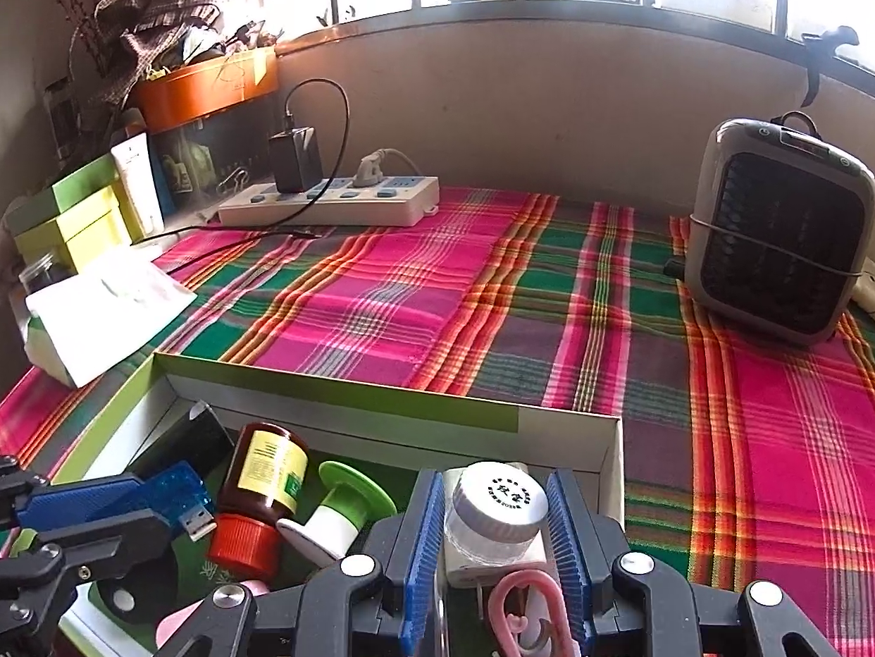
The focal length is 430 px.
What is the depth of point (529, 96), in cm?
40.6
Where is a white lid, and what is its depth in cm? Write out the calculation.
Location: (499, 499)
Edges: (458, 481), (540, 522)
Apparent span = sqrt((540 - 458)^2 + (522 - 481)^2) = 92 px
Actual span: about 2.5 cm
Distance = focal length * actual span / apparent span = 430 * 2.5 / 92 = 11.7 cm
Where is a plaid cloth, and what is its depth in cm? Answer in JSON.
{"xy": [809, 471], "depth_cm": 17.0}
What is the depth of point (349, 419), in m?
0.179
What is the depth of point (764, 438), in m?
0.187
